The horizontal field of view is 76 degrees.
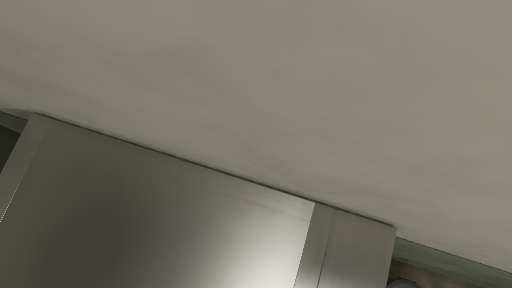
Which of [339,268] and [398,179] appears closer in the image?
[398,179]

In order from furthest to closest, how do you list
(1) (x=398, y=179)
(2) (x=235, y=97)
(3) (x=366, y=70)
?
(1) (x=398, y=179) → (2) (x=235, y=97) → (3) (x=366, y=70)

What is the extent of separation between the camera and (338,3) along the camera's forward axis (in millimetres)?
177

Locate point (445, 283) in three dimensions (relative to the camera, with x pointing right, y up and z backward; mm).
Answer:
(1174, -864, -2046)

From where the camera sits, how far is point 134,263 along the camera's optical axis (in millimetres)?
751

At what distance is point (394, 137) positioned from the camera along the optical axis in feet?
1.049

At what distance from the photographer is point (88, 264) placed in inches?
29.27

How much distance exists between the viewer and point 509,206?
41.3 cm

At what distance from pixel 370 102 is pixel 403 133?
0.061 metres

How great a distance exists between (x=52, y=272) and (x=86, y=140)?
1.007 ft

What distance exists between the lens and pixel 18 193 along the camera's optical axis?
771 mm

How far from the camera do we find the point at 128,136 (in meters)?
0.760

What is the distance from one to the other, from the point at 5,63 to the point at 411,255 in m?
1.526

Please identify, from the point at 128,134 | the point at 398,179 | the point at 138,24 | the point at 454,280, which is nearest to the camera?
the point at 138,24

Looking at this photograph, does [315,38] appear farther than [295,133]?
No

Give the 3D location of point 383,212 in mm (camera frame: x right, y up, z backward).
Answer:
(271, -146, -702)

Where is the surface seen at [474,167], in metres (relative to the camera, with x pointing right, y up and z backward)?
(0.218, -0.023, -0.330)

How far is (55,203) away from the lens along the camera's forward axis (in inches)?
30.38

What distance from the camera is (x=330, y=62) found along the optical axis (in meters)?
0.232

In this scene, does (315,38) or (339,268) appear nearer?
(315,38)

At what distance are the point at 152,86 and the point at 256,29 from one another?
0.684ft

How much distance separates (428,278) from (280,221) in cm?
173.2

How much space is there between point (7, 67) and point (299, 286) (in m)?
0.704
